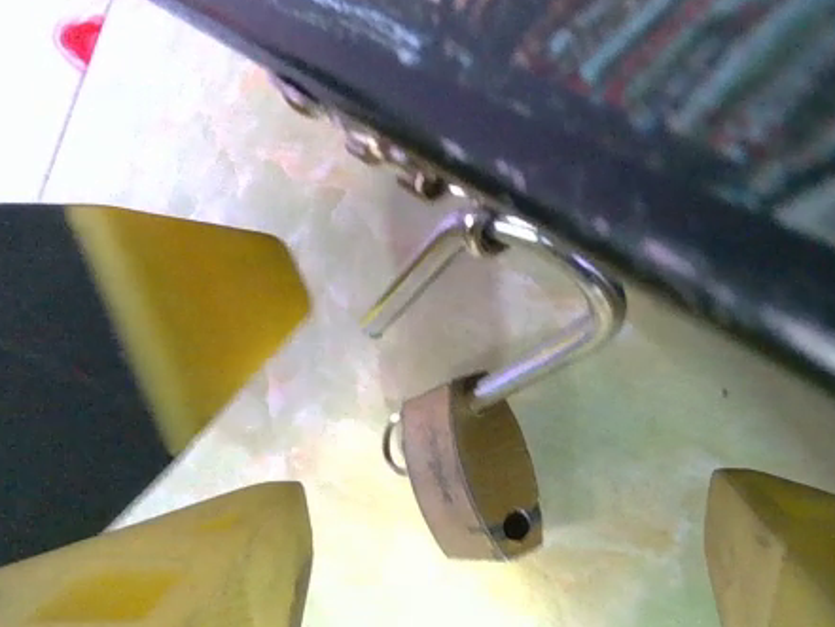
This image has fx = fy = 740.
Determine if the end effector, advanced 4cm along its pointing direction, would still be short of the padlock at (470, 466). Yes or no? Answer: no
